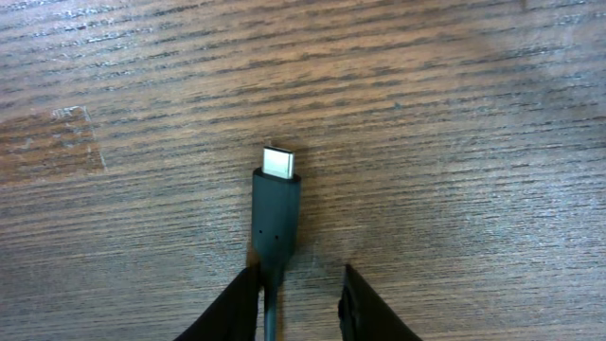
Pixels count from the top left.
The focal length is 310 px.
the point at (150, 259) depth from viewpoint:
9.5 centimetres
distance from the point at (554, 301) to the point at (184, 124):
12.2 centimetres
the point at (74, 197) range from camera:
8.6 centimetres
nearer of the point at (435, 316) and the point at (184, 124):
The point at (184, 124)
the point at (47, 269) distance from viewpoint:
9.8 centimetres
camera depth of the point at (554, 301):
9.5 centimetres
3D dist the point at (74, 197) to the point at (150, 259):
2.8 centimetres
the point at (427, 84)–the point at (435, 316) distance:
7.6 centimetres
